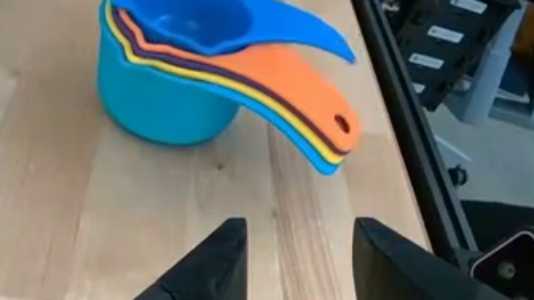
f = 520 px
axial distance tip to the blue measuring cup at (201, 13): 18 centimetres
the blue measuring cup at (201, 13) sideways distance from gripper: 4 centimetres left
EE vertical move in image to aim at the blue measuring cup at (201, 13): up
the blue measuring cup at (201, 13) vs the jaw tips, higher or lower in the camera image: higher
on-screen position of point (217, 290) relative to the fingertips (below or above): below
